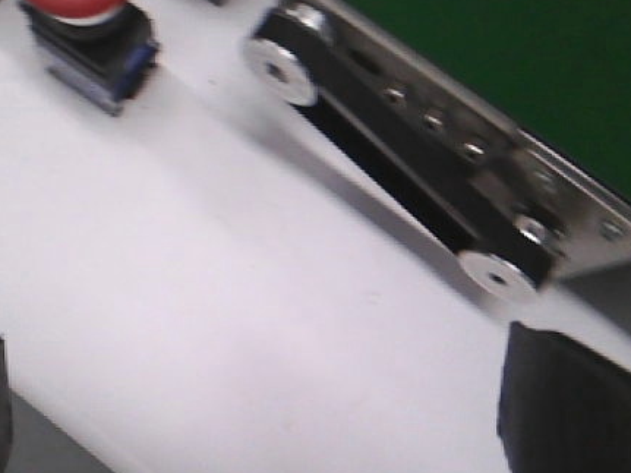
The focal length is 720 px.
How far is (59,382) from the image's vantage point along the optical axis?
242 millimetres

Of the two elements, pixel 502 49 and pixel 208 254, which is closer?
pixel 502 49

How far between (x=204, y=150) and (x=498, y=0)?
115 mm

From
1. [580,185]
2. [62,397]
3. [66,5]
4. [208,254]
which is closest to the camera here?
[66,5]

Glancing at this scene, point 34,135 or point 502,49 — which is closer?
point 502,49

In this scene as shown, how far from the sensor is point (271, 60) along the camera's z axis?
0.21m

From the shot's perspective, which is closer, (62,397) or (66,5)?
(66,5)

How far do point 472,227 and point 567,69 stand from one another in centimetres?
5.5

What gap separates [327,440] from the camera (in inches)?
10.10

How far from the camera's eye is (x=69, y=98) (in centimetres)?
26.5

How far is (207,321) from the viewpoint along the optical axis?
0.26m

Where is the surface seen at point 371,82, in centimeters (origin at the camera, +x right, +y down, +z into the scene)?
(1.7, -4.8, 22.6)

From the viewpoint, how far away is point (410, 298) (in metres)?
0.27

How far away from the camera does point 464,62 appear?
21.9 centimetres

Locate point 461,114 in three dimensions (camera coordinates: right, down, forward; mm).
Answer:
(44, -37, 220)

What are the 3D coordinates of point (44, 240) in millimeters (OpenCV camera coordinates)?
(-97, 2, 252)

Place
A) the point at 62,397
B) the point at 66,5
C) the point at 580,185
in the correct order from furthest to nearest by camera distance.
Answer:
1. the point at 62,397
2. the point at 580,185
3. the point at 66,5

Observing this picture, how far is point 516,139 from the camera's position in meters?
0.22

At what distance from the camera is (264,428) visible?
253 millimetres

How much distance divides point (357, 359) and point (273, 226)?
0.06 metres

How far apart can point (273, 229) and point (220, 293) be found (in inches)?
1.24

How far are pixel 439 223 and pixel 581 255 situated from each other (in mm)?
48
